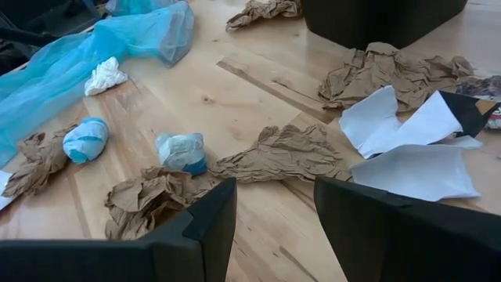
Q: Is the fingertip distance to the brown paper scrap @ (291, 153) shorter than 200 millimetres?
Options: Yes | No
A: Yes
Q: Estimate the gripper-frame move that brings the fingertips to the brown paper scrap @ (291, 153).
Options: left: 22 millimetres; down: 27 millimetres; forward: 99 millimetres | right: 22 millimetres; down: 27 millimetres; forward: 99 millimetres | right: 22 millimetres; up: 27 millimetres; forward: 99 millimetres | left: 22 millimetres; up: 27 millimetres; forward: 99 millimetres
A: right: 22 millimetres; down: 27 millimetres; forward: 99 millimetres
